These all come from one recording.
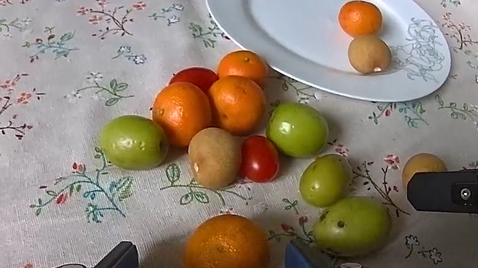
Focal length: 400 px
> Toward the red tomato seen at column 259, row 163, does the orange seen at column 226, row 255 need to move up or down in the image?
up
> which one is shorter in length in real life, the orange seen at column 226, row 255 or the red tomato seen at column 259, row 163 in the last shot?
red tomato
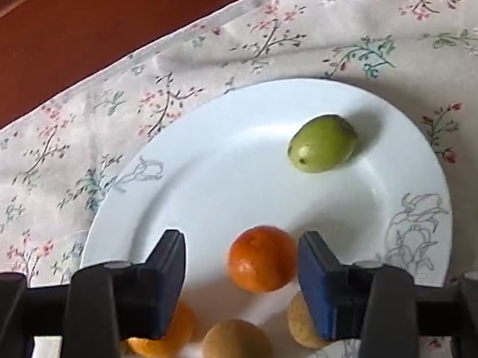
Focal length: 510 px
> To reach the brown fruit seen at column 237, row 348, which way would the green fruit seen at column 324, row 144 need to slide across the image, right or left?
left
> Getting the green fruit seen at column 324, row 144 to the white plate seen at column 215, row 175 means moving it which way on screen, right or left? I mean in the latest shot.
left
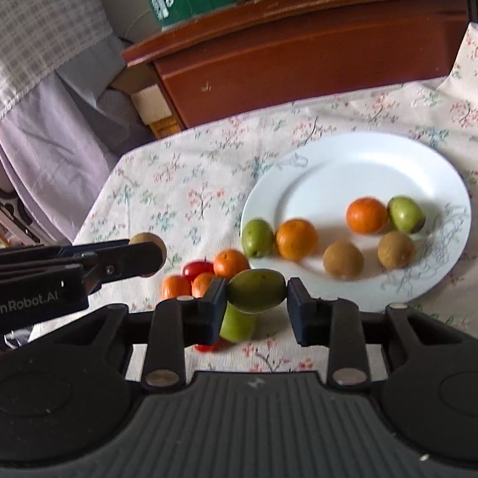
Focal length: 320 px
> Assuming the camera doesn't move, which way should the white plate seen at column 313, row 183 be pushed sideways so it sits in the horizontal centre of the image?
left
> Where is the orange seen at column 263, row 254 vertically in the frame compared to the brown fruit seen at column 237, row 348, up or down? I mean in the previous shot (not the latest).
up
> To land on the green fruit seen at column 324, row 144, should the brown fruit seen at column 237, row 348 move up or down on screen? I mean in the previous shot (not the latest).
up
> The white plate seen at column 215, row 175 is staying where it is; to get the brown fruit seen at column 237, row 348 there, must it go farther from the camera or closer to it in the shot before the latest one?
farther
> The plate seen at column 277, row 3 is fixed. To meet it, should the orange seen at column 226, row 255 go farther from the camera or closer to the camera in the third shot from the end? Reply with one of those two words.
farther
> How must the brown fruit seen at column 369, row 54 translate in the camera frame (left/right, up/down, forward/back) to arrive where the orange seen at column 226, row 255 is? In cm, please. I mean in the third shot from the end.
left by 9.9, then down by 10.5, then back by 9.8
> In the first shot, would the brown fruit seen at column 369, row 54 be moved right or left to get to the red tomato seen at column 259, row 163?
left
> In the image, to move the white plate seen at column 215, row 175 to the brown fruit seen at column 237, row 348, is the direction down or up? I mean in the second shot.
down
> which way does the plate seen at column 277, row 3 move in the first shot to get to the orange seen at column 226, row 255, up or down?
down
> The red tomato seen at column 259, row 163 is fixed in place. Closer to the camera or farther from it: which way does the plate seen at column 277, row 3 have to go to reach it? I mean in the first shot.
closer
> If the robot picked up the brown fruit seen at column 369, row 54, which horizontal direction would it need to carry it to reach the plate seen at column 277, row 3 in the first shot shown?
left
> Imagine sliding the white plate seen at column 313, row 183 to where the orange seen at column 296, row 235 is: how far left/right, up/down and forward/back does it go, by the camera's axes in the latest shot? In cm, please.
left by 2.6, then down by 4.6, then back by 7.0
